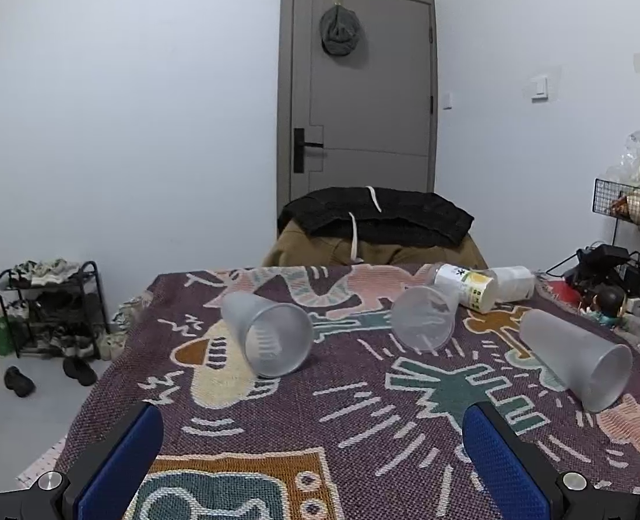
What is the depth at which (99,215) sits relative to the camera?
164.2cm

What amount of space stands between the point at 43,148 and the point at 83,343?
1.09m

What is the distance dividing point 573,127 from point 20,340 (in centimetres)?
280.0

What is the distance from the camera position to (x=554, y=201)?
1061 millimetres

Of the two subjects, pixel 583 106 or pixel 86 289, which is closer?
pixel 583 106

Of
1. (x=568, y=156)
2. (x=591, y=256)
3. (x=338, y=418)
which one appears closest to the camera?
(x=338, y=418)

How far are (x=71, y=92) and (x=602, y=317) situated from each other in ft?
7.46

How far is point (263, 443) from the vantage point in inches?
11.10

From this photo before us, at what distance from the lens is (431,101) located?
5.968ft

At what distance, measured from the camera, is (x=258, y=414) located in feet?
1.05

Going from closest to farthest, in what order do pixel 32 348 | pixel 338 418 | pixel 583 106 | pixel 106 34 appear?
1. pixel 338 418
2. pixel 583 106
3. pixel 106 34
4. pixel 32 348

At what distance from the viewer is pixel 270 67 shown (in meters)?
1.63

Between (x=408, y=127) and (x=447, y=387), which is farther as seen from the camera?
(x=408, y=127)

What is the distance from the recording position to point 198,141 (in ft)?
5.45

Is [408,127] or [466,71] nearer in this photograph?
[466,71]

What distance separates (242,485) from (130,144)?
5.905 ft

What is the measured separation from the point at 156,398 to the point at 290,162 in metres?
1.58

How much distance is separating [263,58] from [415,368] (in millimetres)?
1713

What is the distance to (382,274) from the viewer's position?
65.6cm

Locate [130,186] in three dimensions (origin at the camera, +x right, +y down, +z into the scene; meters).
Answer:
(-0.965, -0.402, 1.644)

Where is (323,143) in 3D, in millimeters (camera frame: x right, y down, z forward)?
(21, -598, 1779)

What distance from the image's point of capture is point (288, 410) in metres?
0.33

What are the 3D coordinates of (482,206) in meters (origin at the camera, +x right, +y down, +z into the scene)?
(0.737, -0.259, 1.511)
